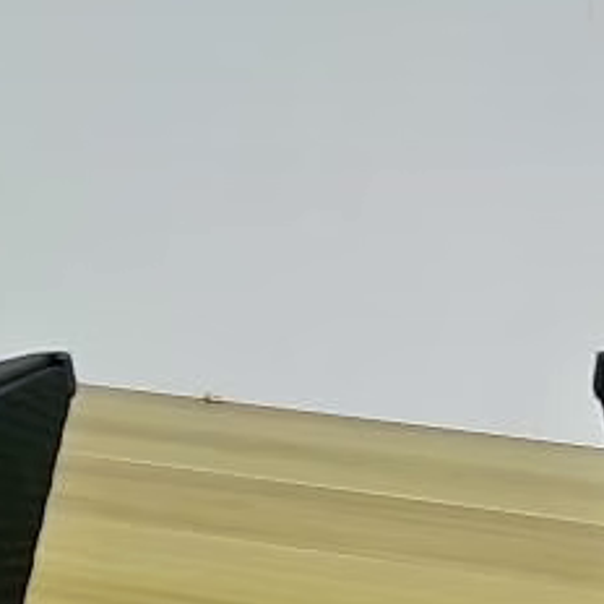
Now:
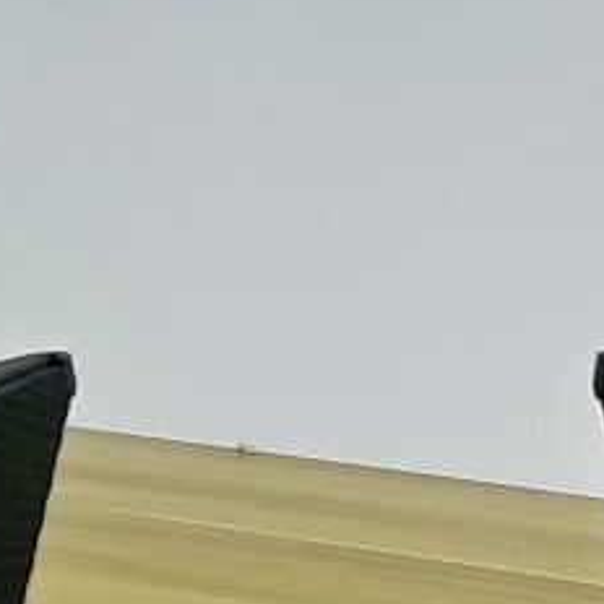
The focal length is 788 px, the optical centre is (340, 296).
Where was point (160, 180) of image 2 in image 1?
[121, 128]
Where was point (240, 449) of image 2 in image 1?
[205, 398]
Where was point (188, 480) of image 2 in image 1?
[152, 426]
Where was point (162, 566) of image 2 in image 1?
[122, 503]
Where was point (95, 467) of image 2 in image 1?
hidden
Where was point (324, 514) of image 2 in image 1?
[286, 457]
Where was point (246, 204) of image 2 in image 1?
[209, 152]
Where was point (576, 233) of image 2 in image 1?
[539, 181]
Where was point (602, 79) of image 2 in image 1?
[566, 25]
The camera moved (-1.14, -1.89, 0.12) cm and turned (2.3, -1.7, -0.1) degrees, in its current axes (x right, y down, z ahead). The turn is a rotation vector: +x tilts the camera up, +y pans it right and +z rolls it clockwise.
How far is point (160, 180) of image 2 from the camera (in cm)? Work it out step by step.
In image 1: (121, 128)
Lens distortion: small
Without the rotation = (121, 128) rotated by (-2.3, 1.7, 0.1) degrees = (148, 162)
Disparity in y = 162 − 180 = -18 px
Pixels from centre = 162 − 296 = -134 px
Depth = (focal length × move down − pixels from centre × move ahead) ÷ disparity = (788 × (-1.89) − (-134) × 0.12) ÷ (-18) = (-1489.32 − (-16.08)) ÷ (-18) = -1473.24 ÷ (-18) = 81.8 cm
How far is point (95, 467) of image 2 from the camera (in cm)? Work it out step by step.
In image 1: hidden, so can't triangulate
Estimated depth ≈ 71.4 cm
